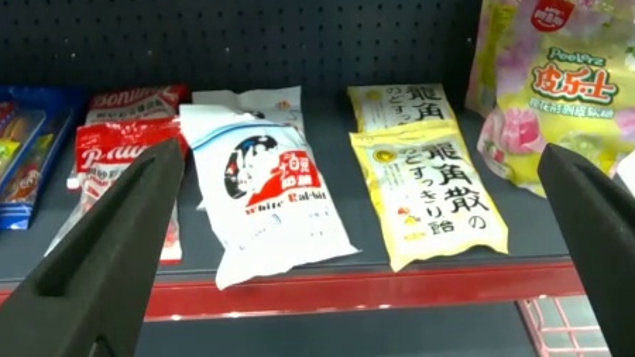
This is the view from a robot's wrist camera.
Which is the far one, the point at (20, 347) or the point at (439, 99)?
the point at (439, 99)

Which one is less deep in the scene, the point at (579, 34) or the point at (466, 122)?
the point at (579, 34)

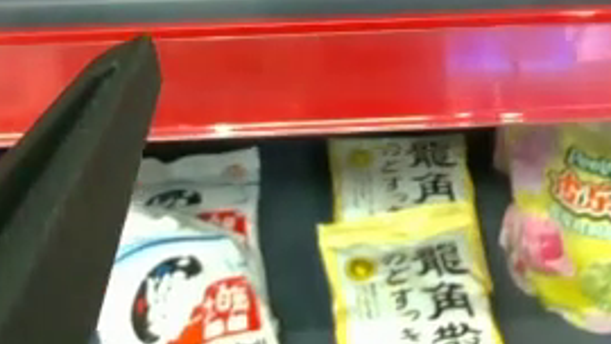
Which is the far one, the point at (277, 80) or the point at (546, 306)?
the point at (546, 306)

Which one is less deep in the scene, the point at (544, 250) or the point at (449, 177)?
the point at (544, 250)

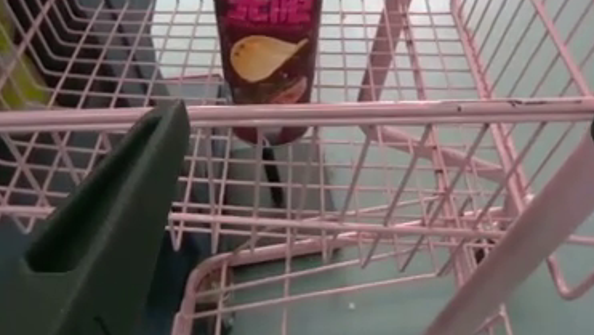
Which is the far one, the point at (308, 316) or the point at (581, 202)?
the point at (308, 316)

Which one is less deep in the scene, the point at (76, 231) or the point at (404, 311)?
the point at (76, 231)

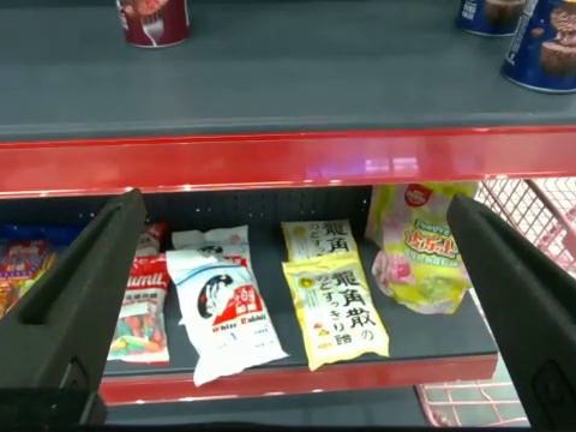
Which is the far one, the point at (411, 157) or the point at (418, 22)?
the point at (418, 22)

Which one is less deep in the scene, the point at (402, 225) or the point at (138, 150)?
the point at (138, 150)

